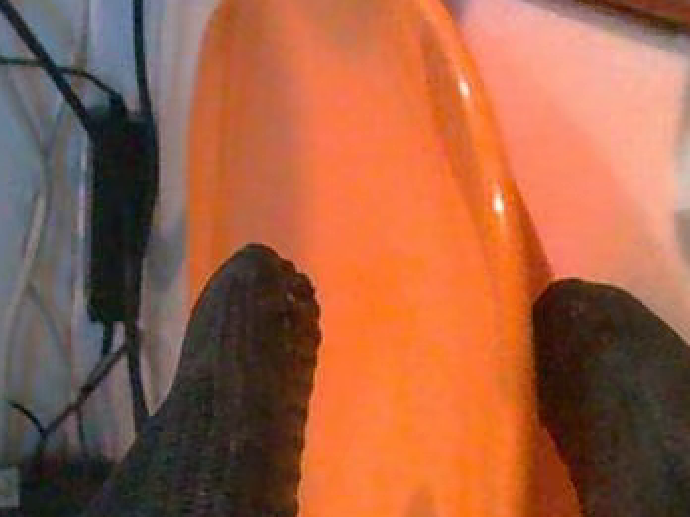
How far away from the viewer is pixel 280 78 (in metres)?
0.225

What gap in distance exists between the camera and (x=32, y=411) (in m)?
0.584

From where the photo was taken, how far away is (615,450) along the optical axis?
7.9cm

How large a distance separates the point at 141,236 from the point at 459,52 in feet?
1.217

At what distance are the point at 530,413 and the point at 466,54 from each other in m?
0.059

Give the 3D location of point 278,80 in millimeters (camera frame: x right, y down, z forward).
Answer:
(-19, -50, 227)

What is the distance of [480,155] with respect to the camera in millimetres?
117

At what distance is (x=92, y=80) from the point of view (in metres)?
0.466

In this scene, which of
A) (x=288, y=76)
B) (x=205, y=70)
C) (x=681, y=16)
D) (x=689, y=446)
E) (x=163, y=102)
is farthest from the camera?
(x=163, y=102)

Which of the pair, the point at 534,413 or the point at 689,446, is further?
the point at 534,413

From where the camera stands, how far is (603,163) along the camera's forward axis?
4.25 inches

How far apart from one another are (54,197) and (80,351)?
11.9 centimetres

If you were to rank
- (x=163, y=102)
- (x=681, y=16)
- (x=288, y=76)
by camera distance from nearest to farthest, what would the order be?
(x=681, y=16), (x=288, y=76), (x=163, y=102)

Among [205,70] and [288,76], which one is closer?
[288,76]

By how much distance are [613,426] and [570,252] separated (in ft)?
0.121

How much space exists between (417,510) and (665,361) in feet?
0.302

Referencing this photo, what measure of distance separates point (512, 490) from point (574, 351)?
1.8cm

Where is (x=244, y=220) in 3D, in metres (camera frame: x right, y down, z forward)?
(-0.033, -0.012, 0.264)

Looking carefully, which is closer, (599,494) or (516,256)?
(599,494)

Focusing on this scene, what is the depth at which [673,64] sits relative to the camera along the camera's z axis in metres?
0.098

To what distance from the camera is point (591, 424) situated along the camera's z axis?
8.5 centimetres

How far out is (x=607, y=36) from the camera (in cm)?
10.8

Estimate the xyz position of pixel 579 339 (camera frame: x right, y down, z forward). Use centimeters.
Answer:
(2.7, 0.9, 9.1)
